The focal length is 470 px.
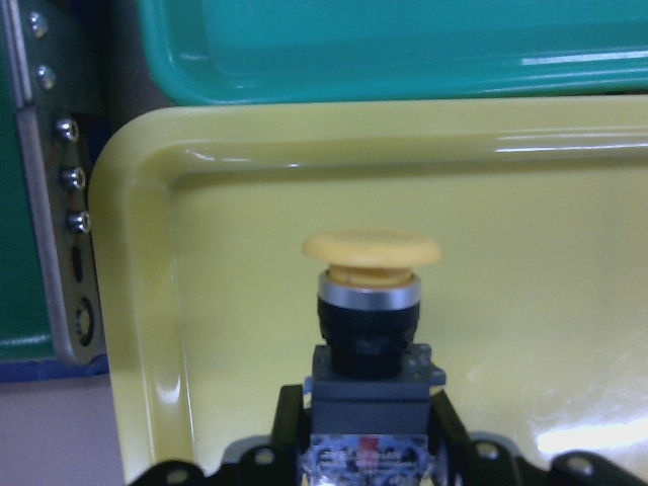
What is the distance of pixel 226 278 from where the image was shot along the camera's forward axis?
8.66 inches

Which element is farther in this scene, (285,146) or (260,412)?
(260,412)

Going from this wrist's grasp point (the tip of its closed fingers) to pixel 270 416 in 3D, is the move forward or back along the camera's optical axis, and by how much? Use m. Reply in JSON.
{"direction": "forward", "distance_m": 0.076}

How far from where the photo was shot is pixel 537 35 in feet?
0.71

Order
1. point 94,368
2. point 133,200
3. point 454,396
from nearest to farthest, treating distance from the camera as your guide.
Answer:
point 133,200 → point 94,368 → point 454,396

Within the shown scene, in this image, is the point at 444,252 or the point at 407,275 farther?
the point at 444,252

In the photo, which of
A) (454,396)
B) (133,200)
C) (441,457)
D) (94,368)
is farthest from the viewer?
(454,396)

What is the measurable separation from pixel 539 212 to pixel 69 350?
20.9 centimetres

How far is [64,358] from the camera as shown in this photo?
0.489 ft

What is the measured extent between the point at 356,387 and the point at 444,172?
0.12m

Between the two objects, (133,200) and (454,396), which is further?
(454,396)

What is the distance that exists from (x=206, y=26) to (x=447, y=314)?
17.3cm

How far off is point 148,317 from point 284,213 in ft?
0.24

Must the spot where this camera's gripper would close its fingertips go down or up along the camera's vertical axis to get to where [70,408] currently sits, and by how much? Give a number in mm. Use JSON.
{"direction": "down", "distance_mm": 21}

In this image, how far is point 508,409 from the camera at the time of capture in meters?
0.25

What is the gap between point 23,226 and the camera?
0.460 feet

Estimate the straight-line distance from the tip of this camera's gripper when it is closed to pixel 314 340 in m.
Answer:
0.07

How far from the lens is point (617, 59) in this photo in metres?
0.20

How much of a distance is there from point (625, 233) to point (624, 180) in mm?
27

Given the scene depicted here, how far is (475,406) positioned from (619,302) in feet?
0.30

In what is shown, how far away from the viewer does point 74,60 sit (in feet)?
0.55

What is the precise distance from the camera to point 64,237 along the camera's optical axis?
0.15 metres

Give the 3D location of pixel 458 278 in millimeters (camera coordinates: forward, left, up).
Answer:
(233, -65, -18)

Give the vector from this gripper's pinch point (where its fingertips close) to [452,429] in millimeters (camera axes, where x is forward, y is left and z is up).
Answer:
(-35, -22, 8)

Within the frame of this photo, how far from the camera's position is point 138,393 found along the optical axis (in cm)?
19.4

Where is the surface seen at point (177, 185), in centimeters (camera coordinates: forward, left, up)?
(20.6, 6.5, 2.5)

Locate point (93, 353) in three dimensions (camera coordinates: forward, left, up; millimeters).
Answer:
(164, 81, -39)
